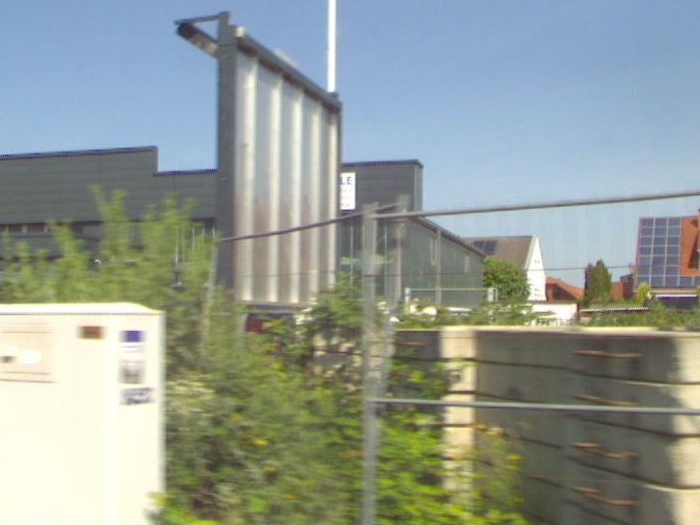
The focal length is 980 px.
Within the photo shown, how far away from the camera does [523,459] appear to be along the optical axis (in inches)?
260

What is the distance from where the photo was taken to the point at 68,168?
30.8 metres

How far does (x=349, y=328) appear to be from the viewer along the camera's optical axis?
876 cm

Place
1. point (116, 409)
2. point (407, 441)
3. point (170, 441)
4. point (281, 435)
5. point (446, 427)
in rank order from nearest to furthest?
point (116, 409) → point (170, 441) → point (281, 435) → point (407, 441) → point (446, 427)

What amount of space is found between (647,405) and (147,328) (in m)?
2.50

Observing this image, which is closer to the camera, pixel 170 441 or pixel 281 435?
pixel 170 441

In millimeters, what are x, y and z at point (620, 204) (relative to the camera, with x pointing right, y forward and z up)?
(1121, 4300, 231)

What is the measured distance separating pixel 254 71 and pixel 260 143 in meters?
0.76

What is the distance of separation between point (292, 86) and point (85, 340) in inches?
315

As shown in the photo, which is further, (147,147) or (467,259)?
(467,259)

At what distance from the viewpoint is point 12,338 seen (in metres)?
4.39

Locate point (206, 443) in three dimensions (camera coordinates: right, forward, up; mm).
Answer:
(-743, 4982, -895)

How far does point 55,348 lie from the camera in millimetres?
4259

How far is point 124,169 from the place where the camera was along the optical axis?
3033 centimetres

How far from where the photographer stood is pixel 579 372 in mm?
5679

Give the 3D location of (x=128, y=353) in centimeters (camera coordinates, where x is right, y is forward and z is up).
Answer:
(-98, 423, -38)

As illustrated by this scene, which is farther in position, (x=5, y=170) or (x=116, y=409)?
(x=5, y=170)

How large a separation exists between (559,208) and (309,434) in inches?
65.6

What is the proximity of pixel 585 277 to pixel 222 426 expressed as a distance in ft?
201

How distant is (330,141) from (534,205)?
9036 mm

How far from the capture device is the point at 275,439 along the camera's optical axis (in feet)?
18.8

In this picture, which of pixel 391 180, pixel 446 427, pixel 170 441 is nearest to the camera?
pixel 170 441

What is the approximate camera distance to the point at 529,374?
6.72 m
